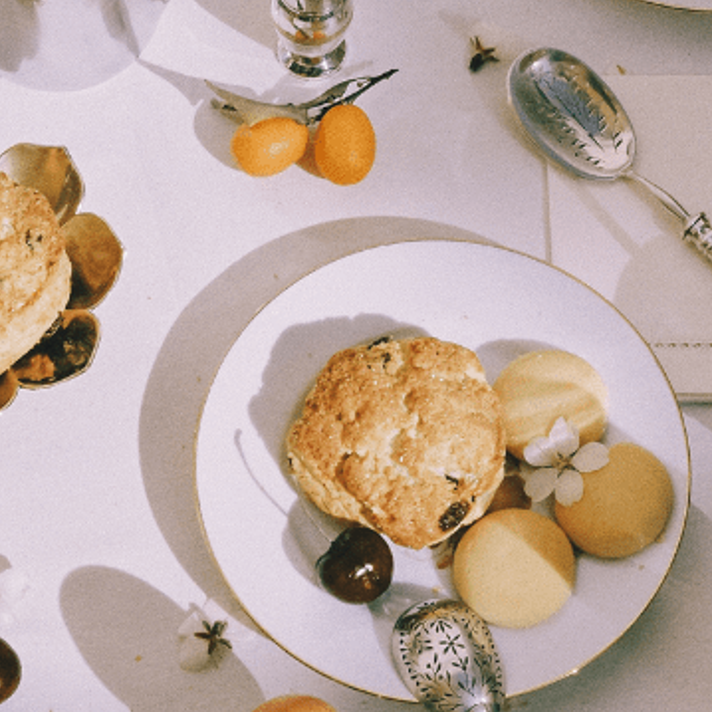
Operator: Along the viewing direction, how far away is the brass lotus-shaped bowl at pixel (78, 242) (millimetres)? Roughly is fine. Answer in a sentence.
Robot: From the lens, the brass lotus-shaped bowl at pixel (78, 242) is about 525mm away.
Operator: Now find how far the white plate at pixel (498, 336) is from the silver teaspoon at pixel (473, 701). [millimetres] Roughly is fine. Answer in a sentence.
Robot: Measured in 3D, the distance from the silver teaspoon at pixel (473, 701) to the white plate at pixel (498, 336) is 139mm.
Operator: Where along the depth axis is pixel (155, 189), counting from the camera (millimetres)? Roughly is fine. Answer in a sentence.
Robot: From the look of it, pixel (155, 189) is 539mm from the camera.
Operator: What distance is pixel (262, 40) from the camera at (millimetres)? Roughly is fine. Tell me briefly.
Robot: Pixel (262, 40) has a depth from the camera of 561mm.
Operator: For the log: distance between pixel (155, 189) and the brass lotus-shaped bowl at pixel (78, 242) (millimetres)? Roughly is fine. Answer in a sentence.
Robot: As the crow flies, pixel (155, 189) to the brass lotus-shaped bowl at pixel (78, 242) is 38mm.
